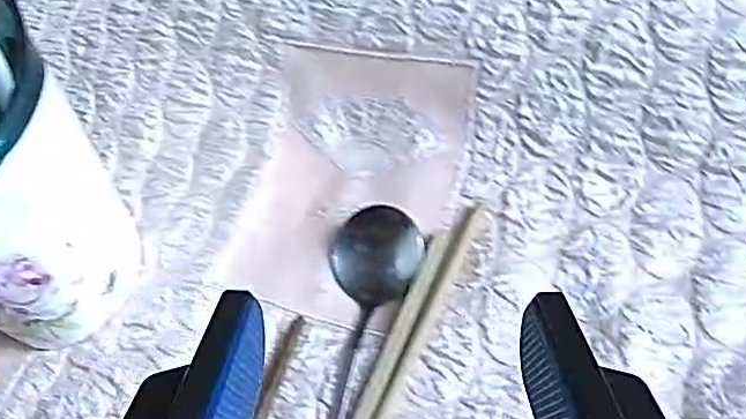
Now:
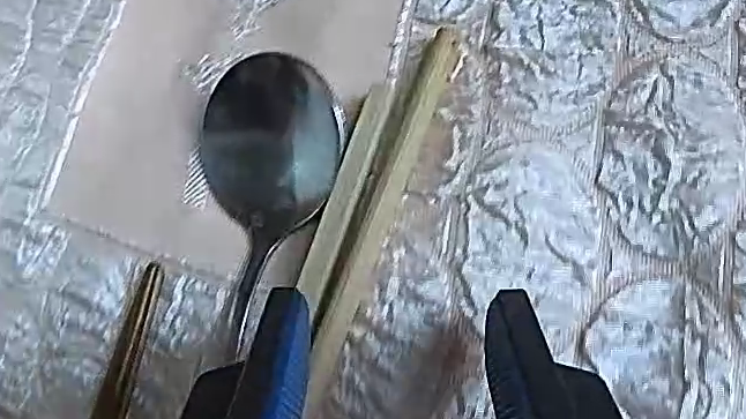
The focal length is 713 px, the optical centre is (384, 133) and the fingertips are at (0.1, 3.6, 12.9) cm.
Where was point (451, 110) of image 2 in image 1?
[480, 244]
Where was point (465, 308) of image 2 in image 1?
[487, 345]
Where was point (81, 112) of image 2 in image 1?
[240, 225]
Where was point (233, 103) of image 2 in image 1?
[360, 230]
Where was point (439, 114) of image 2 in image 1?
[473, 246]
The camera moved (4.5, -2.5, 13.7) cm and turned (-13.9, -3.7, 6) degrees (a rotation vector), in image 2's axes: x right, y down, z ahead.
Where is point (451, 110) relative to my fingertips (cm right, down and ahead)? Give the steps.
In image 1: (480, 244)
Lens distortion: small
Without the rotation = (480, 244) rotated by (13.9, 3.7, -6) degrees = (529, 57)
Shift in x = 529 − 451 = 78 px
Pixels from centre = 529 − 384 = 145 px
Depth = (focal length × move right − pixels from centre × move ahead) / shift = (713 × 4.5 − 145 × 13.7) / 78 = (3208.5 − 1986.5) / 78 = 1222 / 78 = 15.7 cm
Right of the camera = (x − centre x) × depth / focal length = (451 − 384) × 15.7 / 713 = 1.5 cm
Down from the camera = (y − centre y) × depth / focal length = (110 − 133) × 15.7 / 713 = -0.5 cm
Offset = (right, down, depth) − fingertips = (1.5, -0.5, 15.7) − (0.1, 3.6, 12.9) = (1.4, -4.1, 2.8) cm
Between the fingers? no
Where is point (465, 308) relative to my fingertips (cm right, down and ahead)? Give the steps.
In image 1: (487, 345)
Lens distortion: small
Without the rotation = (487, 345) rotated by (13.9, 3.7, -6) degrees = (542, 154)
Shift in y = 154 − 308 = -154 px
Pixels from centre = 154 − 133 = 21 px
Depth = (focal length × move down − pixels from centre × move ahead) / shift = (713 × (-2.5) − 21 × 13.7) / (-154) = (-1782.5 − 287.7) / (-154) = -2070.2 / (-154) = 13.4 cm
Right of the camera = (x − centre x) × depth / focal length = (465 − 384) × 13.4 / 713 = 1.5 cm
Down from the camera = (y − centre y) × depth / focal length = (308 − 133) × 13.4 / 713 = 3.3 cm
Offset = (right, down, depth) − fingertips = (1.5, 3.3, 13.4) − (0.1, 3.6, 12.9) = (1.4, -0.3, 0.5) cm
Between the fingers? maybe
